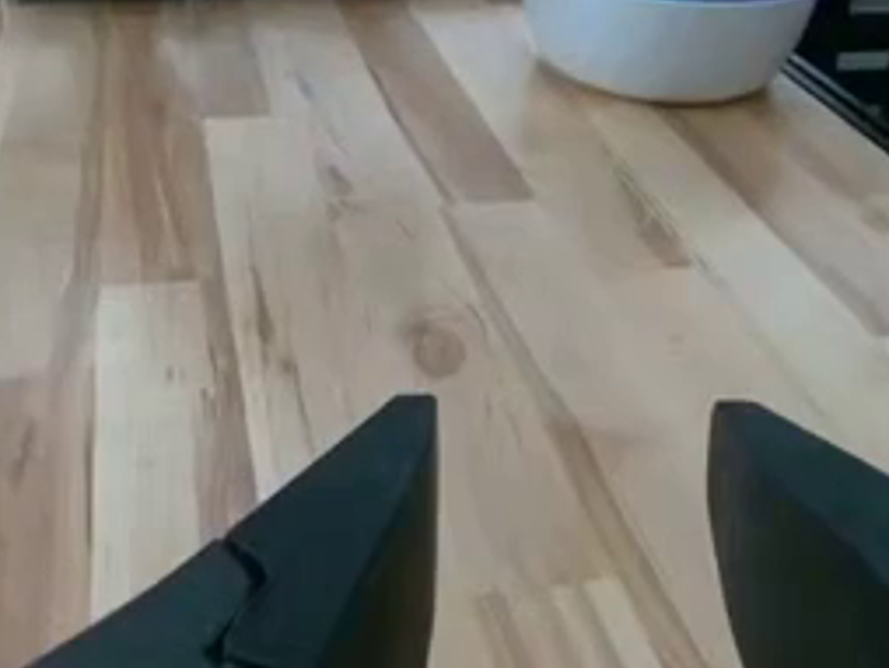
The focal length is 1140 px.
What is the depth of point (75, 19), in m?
0.620
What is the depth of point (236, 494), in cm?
30.9
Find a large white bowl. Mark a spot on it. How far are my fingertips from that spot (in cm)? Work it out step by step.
Where the fingertips would meet: at (579, 474), depth: about 11.0 cm
Large white bowl: at (663, 50), depth: about 55.5 cm
Forward = object depth - fingertip depth = 55.5 - 11.0 = 44.5 cm
Right of the fingertips: about 8.2 cm
Down from the fingertips: about -12.9 cm
Distance = sqrt(forward^2 + right^2 + down^2) = sqrt(44.5^2 + 8.2^2 + (-12.9)^2) = 47.1 cm
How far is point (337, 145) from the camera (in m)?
0.502
